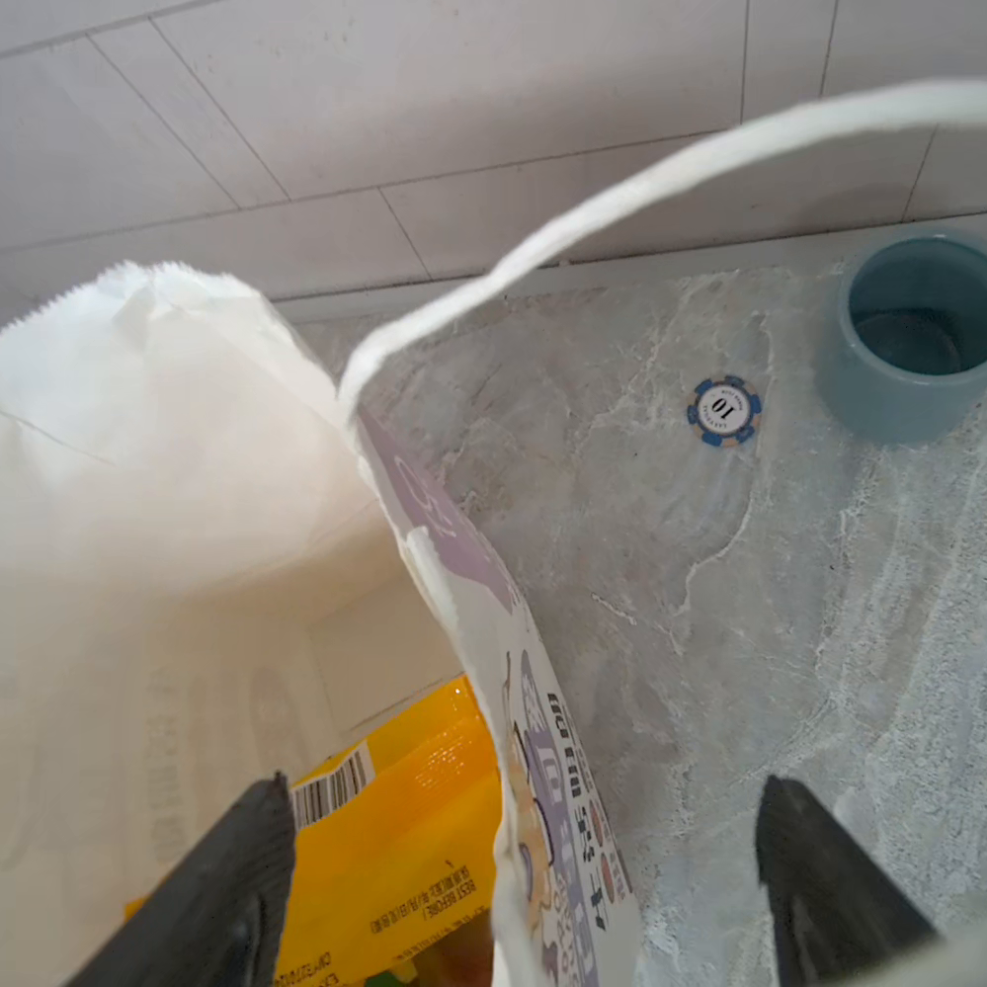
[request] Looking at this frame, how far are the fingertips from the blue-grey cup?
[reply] about 35.0 cm
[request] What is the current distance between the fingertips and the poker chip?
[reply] about 31.0 cm
